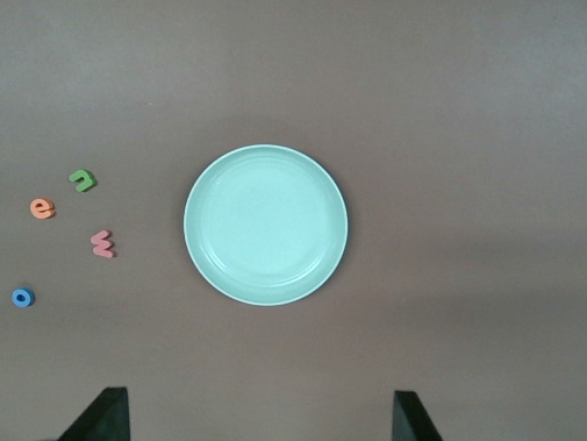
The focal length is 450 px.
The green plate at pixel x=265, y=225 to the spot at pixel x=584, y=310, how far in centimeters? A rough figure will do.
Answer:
about 43 cm
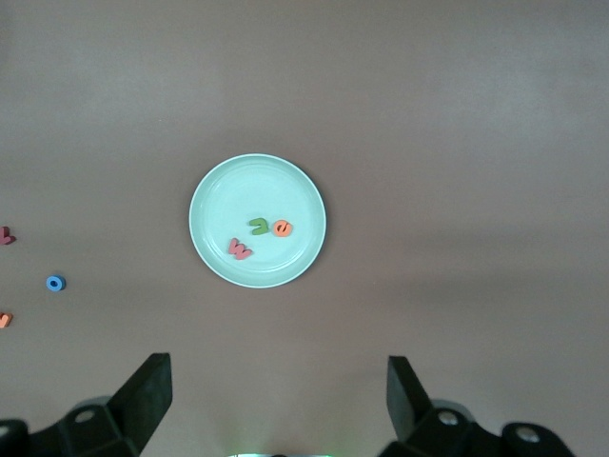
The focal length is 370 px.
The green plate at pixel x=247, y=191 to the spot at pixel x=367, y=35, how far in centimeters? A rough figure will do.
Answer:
about 27 cm
